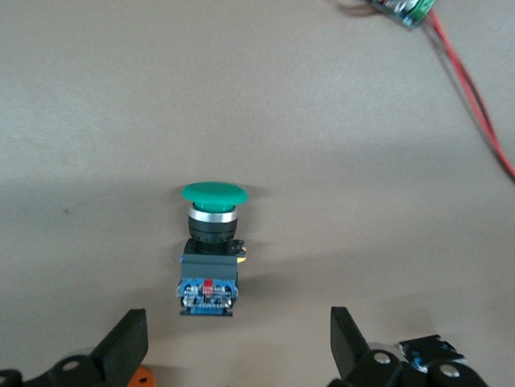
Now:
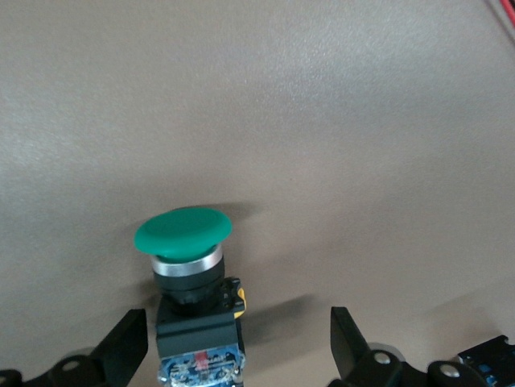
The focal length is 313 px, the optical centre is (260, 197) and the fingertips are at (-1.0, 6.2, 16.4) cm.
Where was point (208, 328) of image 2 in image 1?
[218, 264]
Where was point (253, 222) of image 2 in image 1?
[262, 204]
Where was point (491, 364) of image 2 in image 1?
[422, 351]
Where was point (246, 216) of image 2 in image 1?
[258, 197]
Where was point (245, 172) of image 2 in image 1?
[264, 165]
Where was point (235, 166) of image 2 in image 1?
[257, 160]
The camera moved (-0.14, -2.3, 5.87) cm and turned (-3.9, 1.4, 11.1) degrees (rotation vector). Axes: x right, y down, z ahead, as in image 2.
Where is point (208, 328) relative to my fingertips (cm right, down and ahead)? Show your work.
Same point in image 1: (218, 264)
Lens distortion: small
With the camera's turn undone = (218, 264) rotated by (3.9, -1.4, -11.1) degrees = (222, 250)
Disparity in y = 250 − 328 = -78 px
Pixels from centre = 250 − 197 = 53 px
Depth = (focal length × move down − pixels from centre × move ahead) ÷ disparity = (313 × (-2.3) − 53 × 5.87) ÷ (-78) = (-719.9 − 311.11) ÷ (-78) = -1031.01 ÷ (-78) = 13.2 cm
Right of the camera = (x − centre x) × depth ÷ focal length = (208 − 260) × 13.2 ÷ 313 = -2.2 cm
Down from the camera = (y − centre y) × depth ÷ focal length = (328 − 197) × 13.2 ÷ 313 = 5.5 cm
Offset = (right, down, depth) − fingertips = (-2.2, 5.5, 13.2) − (-1.0, 6.2, 16.4) = (-1.2, -0.7, -3.2) cm
Between the fingers? maybe
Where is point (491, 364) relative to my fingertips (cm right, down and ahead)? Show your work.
Same point in image 1: (422, 351)
Lens distortion: small
With the camera's turn undone = (422, 351) rotated by (3.9, -1.4, -11.1) degrees = (432, 292)
Disparity in y = 292 − 364 = -72 px
Pixels from centre = 292 − 197 = 95 px
Depth = (focal length × move down − pixels from centre × move ahead) ÷ disparity = (313 × (-2.3) − 95 × 5.87) ÷ (-72) = (-719.9 − 557.65) ÷ (-72) = -1277.55 ÷ (-72) = 17.7 cm
Right of the camera ≈ 13.2 cm
Down from the camera ≈ 9.5 cm
Offset = (right, down, depth) − fingertips = (13.2, 9.5, 17.7) − (-1.0, 6.2, 16.4) = (14.2, 3.3, 1.3) cm
Between the fingers? no
